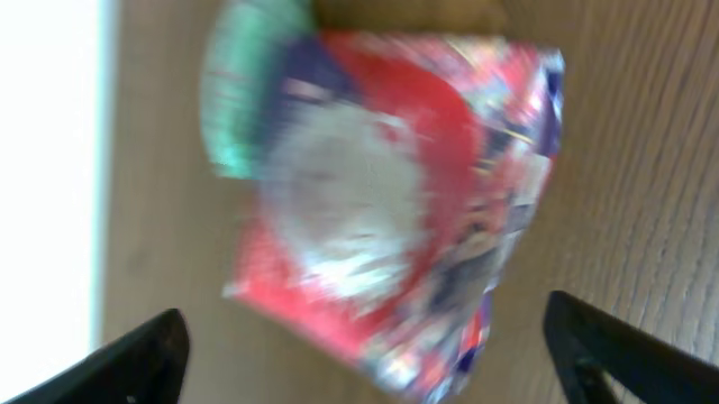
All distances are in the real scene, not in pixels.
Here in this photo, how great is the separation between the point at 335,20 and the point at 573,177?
0.481 ft

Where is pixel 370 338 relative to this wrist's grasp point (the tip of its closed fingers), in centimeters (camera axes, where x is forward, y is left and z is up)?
(4.3, -0.5, -1.7)

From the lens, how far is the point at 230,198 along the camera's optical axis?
262mm

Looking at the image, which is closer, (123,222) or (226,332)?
(226,332)

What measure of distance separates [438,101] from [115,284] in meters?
0.387

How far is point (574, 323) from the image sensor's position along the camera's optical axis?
0.082m

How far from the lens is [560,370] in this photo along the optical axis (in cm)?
8.9

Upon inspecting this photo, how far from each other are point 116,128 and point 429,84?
0.334 metres

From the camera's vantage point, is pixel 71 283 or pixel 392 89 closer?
pixel 392 89

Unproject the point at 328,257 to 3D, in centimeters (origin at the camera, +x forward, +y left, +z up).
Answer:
(14.3, 1.1, -2.2)

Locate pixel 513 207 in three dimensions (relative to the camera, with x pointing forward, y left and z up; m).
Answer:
(0.115, -0.050, -0.002)

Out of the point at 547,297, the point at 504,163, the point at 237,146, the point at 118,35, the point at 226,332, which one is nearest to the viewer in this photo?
the point at 504,163

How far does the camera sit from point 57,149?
31.6 cm

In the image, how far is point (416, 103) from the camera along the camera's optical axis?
11.8cm

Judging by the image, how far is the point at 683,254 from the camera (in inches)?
5.29

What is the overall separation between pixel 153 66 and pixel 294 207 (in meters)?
0.235

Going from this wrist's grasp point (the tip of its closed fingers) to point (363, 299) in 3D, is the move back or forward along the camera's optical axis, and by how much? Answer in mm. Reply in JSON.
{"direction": "forward", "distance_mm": 42}

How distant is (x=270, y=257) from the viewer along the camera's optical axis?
6.42 inches

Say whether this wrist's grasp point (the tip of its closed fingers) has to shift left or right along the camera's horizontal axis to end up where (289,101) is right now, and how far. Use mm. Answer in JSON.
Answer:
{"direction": "left", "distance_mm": 27}

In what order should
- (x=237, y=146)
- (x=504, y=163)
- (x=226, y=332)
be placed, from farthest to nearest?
(x=226, y=332)
(x=237, y=146)
(x=504, y=163)

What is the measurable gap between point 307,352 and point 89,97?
0.299 metres

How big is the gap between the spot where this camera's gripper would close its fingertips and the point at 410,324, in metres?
0.037

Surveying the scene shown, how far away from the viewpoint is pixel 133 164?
12.94 inches

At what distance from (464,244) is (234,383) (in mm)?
245

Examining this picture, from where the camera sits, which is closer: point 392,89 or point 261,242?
point 392,89

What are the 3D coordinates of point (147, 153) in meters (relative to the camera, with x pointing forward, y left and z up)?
(0.314, 0.181, 0.041)

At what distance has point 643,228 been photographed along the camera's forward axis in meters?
0.140
